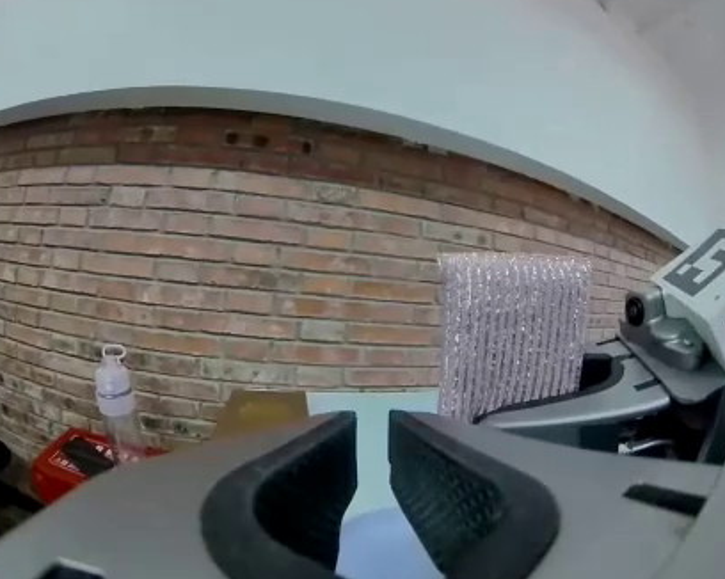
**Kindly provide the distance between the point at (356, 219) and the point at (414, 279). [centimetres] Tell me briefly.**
Around 23.1 cm, point to point.

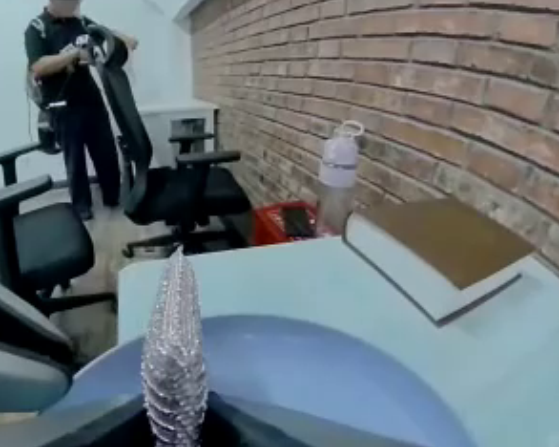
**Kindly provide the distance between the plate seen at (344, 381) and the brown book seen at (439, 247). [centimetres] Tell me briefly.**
Around 19.5 cm, point to point.

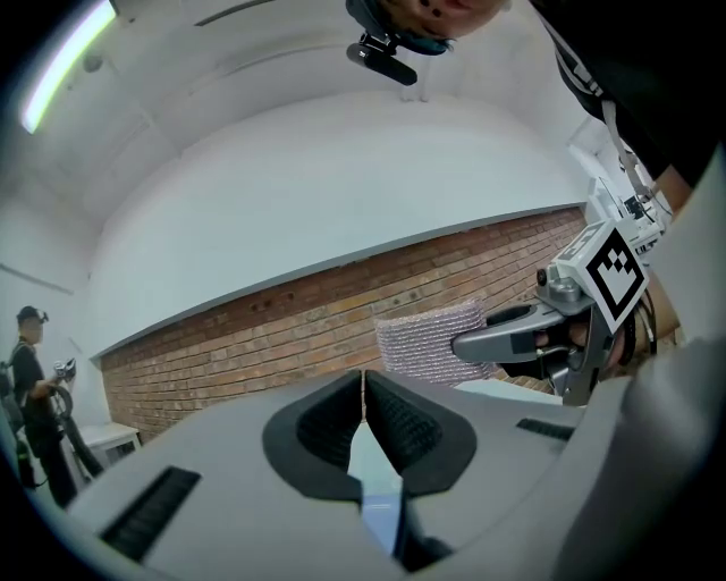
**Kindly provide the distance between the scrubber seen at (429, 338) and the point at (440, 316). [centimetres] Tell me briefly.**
Around 2.4 cm, point to point.

